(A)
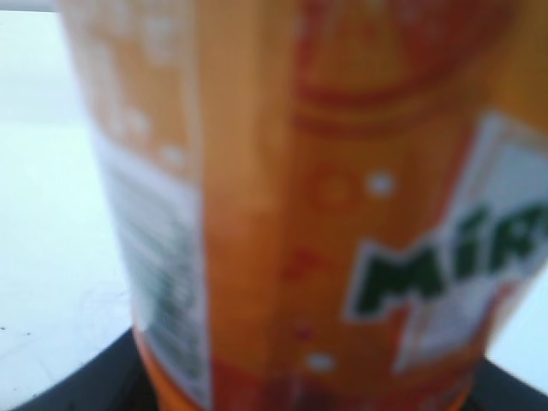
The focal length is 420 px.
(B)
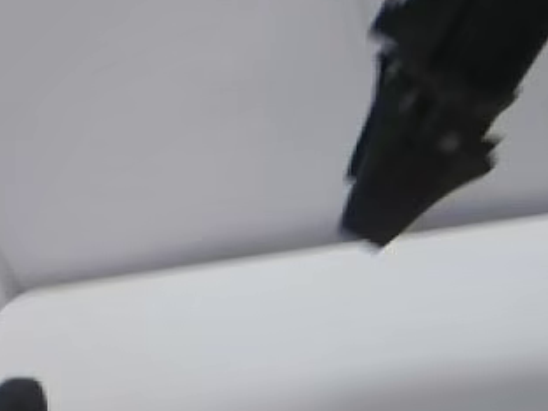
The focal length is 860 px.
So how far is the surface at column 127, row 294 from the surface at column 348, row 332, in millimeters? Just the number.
217
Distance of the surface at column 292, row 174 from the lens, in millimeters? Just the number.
725
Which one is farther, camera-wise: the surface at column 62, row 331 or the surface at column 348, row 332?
surface at column 62, row 331
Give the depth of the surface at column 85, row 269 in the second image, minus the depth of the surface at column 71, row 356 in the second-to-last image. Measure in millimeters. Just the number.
656
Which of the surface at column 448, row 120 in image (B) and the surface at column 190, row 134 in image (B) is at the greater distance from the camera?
surface at column 190, row 134 in image (B)
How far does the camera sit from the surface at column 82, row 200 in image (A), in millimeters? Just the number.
235
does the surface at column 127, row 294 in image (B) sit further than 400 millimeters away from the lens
Yes.
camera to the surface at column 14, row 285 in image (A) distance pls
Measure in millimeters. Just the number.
188
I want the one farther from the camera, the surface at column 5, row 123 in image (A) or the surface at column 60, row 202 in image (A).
surface at column 5, row 123 in image (A)
